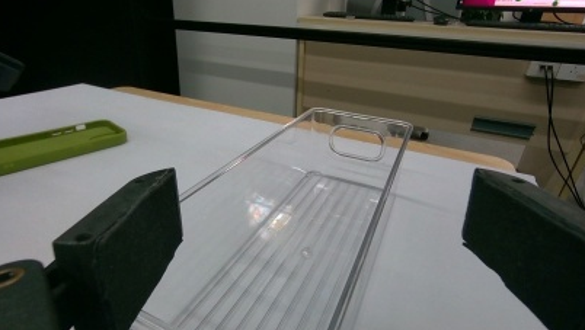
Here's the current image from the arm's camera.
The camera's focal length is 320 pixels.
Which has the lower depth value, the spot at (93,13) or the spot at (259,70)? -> the spot at (93,13)
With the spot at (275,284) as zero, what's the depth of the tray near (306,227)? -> about 5 cm
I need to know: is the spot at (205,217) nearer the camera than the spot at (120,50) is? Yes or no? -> yes
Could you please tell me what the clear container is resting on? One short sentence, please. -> The clear container is resting on a white tabletop.
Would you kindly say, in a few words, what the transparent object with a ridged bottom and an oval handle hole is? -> A clear plastic storage bin
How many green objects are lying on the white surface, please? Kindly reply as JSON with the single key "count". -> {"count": 1}
